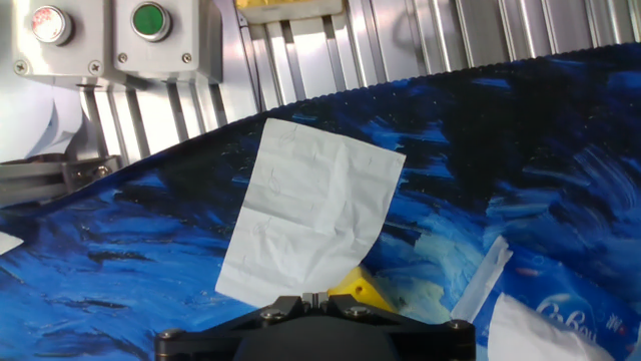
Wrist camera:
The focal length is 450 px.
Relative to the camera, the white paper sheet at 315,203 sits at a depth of 43.2 cm.
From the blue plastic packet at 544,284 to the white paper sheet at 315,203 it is 21.3 cm.
